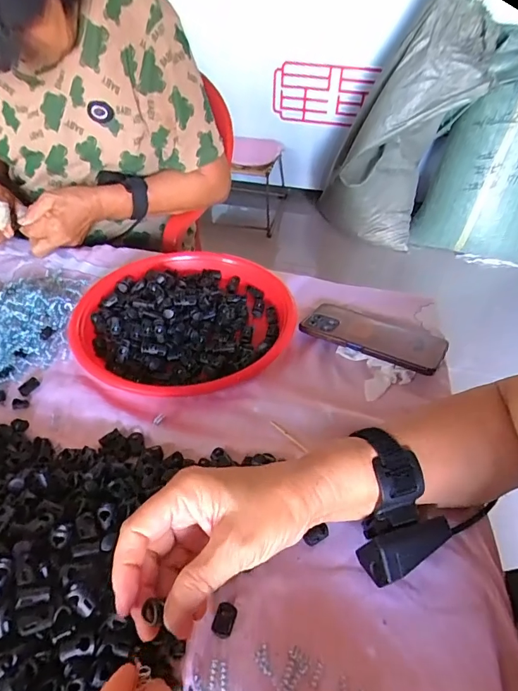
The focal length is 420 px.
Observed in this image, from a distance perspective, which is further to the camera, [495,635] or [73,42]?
[73,42]

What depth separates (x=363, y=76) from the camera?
1.683 meters

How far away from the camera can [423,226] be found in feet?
5.167

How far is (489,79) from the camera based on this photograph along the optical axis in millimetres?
1293

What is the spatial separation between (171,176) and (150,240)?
0.137 m

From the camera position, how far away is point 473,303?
1646mm

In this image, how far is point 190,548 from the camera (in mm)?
273

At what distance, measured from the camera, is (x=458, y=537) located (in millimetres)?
328

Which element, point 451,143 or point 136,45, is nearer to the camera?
point 136,45

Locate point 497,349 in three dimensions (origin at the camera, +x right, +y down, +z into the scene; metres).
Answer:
(0.954, 0.016, 1.644)

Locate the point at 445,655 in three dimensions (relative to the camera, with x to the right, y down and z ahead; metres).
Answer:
(0.128, 0.212, 0.276)

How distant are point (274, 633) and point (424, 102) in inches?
60.66

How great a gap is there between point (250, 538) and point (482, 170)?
153.9cm

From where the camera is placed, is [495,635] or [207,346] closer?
[495,635]

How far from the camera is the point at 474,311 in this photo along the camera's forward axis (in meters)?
1.652

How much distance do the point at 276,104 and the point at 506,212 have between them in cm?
105.7

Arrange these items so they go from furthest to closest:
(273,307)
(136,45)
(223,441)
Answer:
(136,45) → (273,307) → (223,441)

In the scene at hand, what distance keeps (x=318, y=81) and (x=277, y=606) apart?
186.8cm

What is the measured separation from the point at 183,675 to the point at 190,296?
362 millimetres

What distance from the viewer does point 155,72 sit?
2.016 feet

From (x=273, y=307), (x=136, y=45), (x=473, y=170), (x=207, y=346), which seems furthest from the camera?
(x=473, y=170)

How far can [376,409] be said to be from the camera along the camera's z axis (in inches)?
16.30

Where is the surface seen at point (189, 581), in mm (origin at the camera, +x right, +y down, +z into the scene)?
(-39, 133, 234)
